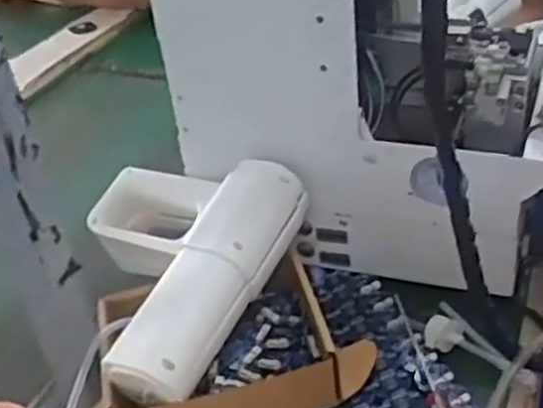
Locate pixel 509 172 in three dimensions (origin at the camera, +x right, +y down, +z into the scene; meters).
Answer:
(0.185, -0.025, 0.592)

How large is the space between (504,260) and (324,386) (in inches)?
7.50

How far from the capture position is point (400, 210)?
64.9 cm

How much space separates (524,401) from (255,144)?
302 millimetres

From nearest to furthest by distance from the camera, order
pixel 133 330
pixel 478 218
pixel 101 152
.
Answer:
pixel 133 330, pixel 478 218, pixel 101 152

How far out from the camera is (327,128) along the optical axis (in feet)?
2.068

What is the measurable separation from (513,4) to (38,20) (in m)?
0.891

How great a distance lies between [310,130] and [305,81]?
4.3 centimetres

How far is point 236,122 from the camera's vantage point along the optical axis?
2.164ft

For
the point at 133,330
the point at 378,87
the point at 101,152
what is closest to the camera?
the point at 133,330

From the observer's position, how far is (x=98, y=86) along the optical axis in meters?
1.131

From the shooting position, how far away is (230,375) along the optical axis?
1.911 ft

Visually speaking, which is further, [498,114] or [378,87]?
[378,87]

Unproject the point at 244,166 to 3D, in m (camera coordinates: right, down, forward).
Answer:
(-0.022, -0.031, 0.648)

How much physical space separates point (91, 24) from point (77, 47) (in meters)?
0.079

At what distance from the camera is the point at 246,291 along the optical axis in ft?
1.936

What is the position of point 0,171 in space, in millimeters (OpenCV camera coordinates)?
(-170, -21, 502)

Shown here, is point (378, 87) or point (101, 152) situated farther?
point (101, 152)

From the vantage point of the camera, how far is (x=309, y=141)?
64.5 centimetres

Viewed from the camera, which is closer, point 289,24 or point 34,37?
point 289,24

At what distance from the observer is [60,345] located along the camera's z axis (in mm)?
580

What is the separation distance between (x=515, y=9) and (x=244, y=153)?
555mm

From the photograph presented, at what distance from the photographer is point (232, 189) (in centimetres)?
63.3
